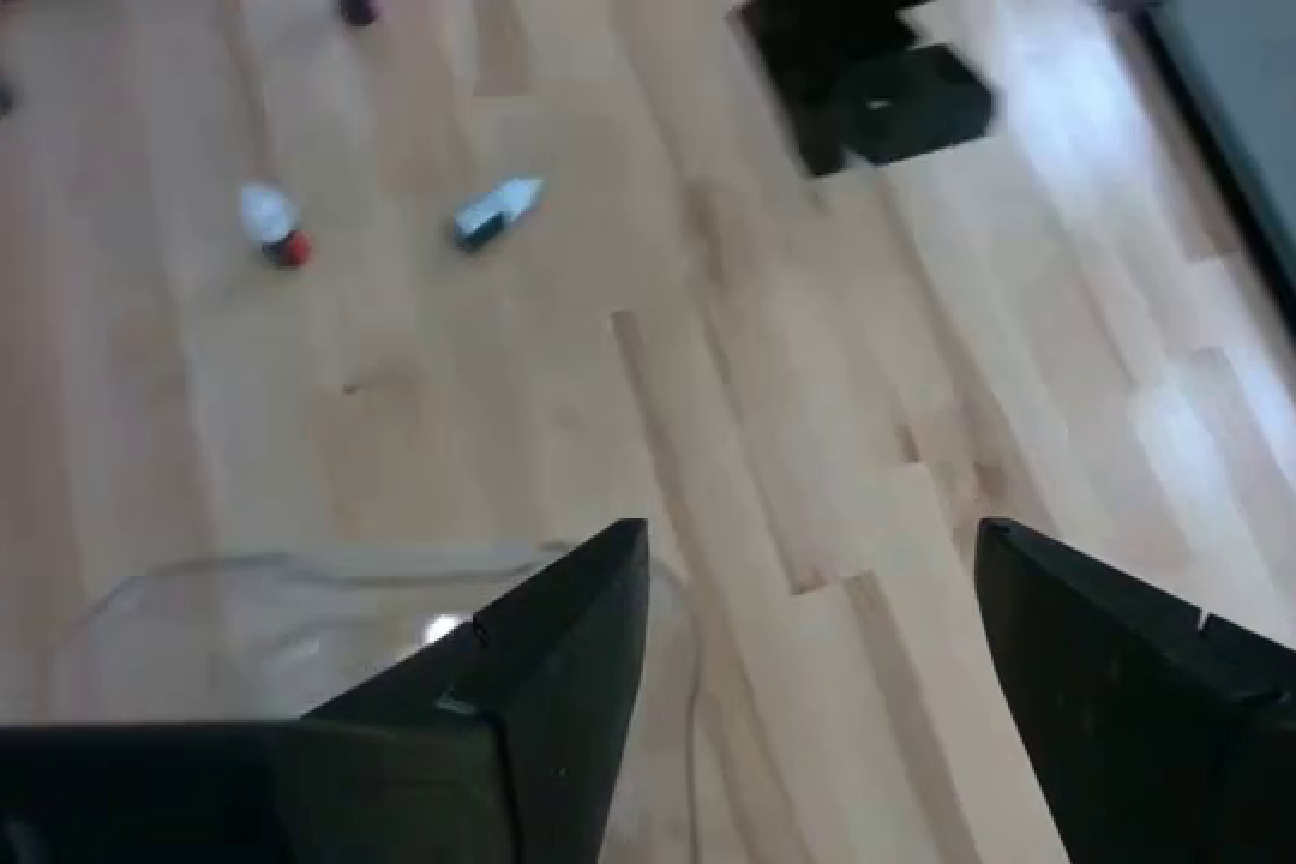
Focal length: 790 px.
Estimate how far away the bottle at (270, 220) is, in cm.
32.1
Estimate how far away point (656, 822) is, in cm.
31.7
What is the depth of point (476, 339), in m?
0.359
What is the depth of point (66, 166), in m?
0.336
